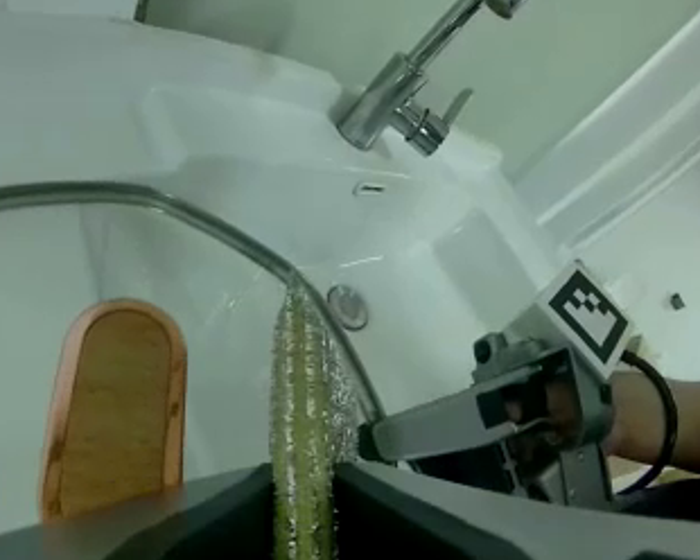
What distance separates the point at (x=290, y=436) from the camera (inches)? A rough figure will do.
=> Around 4 inches
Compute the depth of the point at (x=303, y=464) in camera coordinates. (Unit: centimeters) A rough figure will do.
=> Around 9 centimeters
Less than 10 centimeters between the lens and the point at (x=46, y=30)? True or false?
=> False
